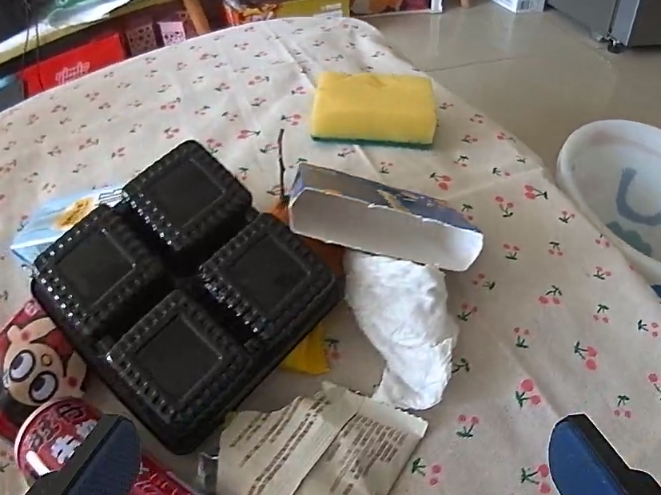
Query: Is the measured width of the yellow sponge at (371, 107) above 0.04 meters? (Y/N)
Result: Y
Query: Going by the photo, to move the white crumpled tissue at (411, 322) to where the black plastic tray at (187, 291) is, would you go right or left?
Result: left
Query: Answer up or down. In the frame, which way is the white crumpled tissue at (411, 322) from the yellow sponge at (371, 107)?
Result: down
